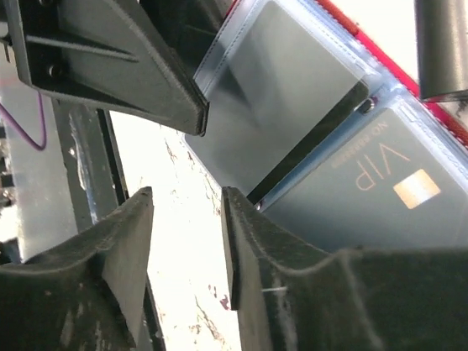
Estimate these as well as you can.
is the grey VIP card at pixel (280, 81) more right than the gripper fingers
Return JSON.
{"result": true}
find the forward offset of the grey VIP card at pixel (280, 81) from the fingertips along the approach axis
Report lengths in cm. Return JSON.
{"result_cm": 2.8}
